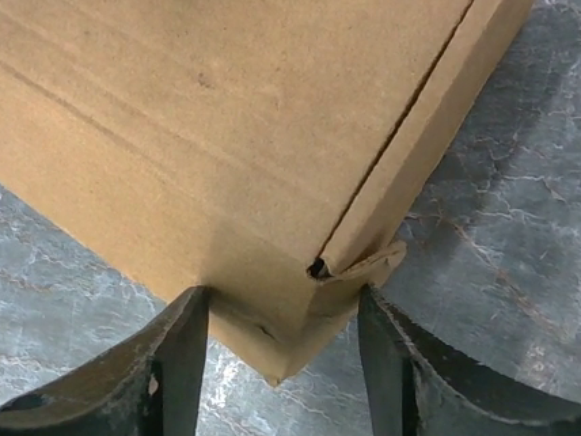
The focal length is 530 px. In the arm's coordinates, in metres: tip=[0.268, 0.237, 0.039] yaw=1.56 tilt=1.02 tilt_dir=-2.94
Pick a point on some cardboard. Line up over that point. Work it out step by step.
Cardboard: pixel (227, 97)
Spot straight below the gripper: (281, 302)
Offset right in the image ≈ -0.005 m
Offset up in the image ≈ 0.050 m
Image right, in the arm's axes = (cos(yaw), sin(yaw)) = (cos(1.56), sin(1.56)) = (0.011, 1.000)
Image up, in the arm's axes = (-sin(yaw), cos(yaw)) = (-1.000, 0.011)
Move = offset right × image right + offset up × image up = -0.005 × (0.011, 1.000) + 0.050 × (-1.000, 0.011) = (-0.050, -0.004) m
Goal = tip + move = (0.268, 0.237) + (-0.050, -0.004) = (0.218, 0.233) m
Length of the move = √((-0.050)² + (-0.004)²) = 0.050 m
Lined up before moving (within 0.02 m)? 0.050 ≥ 0.02, so no
